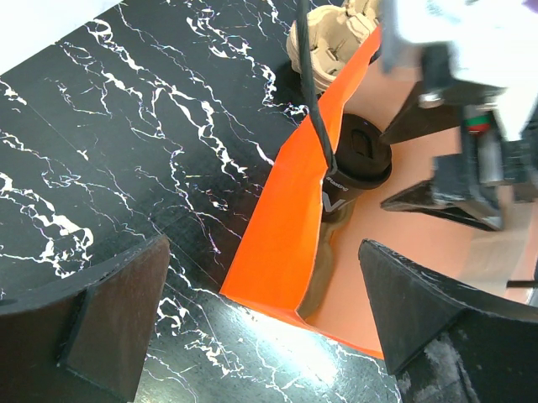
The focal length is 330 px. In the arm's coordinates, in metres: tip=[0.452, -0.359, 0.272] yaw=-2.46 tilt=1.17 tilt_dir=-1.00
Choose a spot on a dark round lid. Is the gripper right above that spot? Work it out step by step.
Dark round lid: at (363, 157)
Going straight down, the gripper lands at: (211, 280)
Offset right in the picture ~ 0.119 m
Offset up in the picture ~ 0.106 m
Picture right, in the arm's axes = (cos(yaw), sin(yaw)) = (cos(-2.46), sin(-2.46)) = (-0.777, -0.630)
Picture up, in the arm's axes = (-sin(yaw), cos(yaw)) = (0.630, -0.777)
Move = offset right * picture right + offset up * picture up = 0.119 * (-0.777, -0.630) + 0.106 * (0.630, -0.777) = (-0.026, -0.157) m
Target = tip + move = (0.452, -0.359) + (-0.026, -0.157) = (0.426, -0.516) m
Distance to move = sqrt((-0.026)**2 + (-0.157)**2) = 0.159 m
Lined up (within 0.02 m)? 0.159 >= 0.02, so no
